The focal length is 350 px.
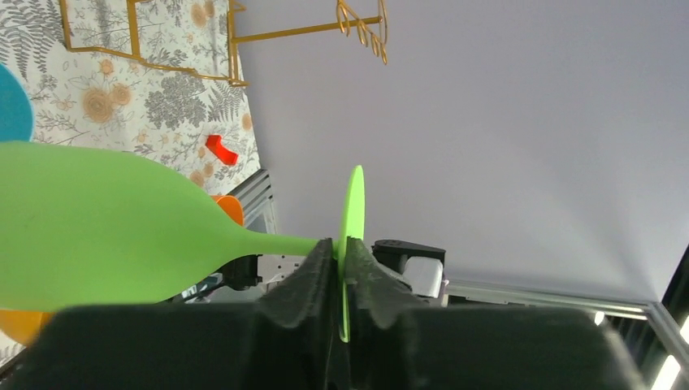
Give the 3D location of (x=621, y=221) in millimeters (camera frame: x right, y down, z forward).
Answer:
(590, 49, 741)

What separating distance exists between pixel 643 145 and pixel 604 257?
264 mm

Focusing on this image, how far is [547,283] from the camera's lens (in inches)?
33.50

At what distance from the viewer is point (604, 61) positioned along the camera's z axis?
62.6 cm

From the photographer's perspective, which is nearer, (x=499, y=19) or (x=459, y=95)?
(x=499, y=19)

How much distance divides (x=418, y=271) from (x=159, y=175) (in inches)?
15.73

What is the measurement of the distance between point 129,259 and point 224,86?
66.7cm

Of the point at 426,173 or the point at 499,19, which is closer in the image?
the point at 499,19

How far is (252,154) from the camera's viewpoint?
84.5 centimetres

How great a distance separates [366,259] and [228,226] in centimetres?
7.5

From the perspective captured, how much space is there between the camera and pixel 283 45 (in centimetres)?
76.6

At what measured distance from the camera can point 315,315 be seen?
0.216 feet

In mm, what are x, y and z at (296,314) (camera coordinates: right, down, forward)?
(-10, 22, 68)

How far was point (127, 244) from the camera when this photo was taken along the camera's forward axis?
0.138 m

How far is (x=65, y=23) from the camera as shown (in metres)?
0.422

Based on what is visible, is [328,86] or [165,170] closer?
[165,170]

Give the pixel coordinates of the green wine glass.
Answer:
(106, 228)

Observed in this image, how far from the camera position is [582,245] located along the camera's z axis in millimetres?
787
